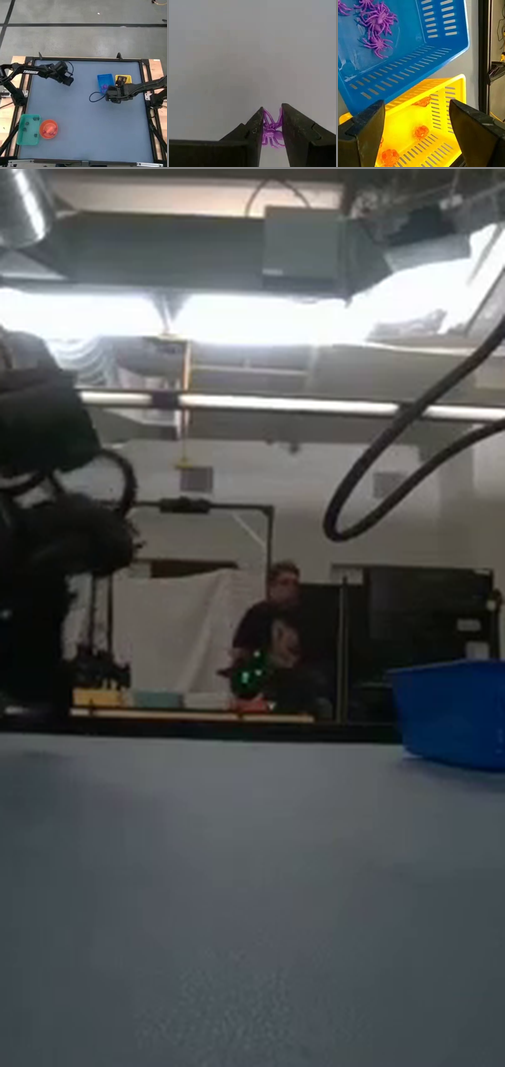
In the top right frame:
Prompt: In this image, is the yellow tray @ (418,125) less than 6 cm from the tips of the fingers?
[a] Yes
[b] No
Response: [b] No

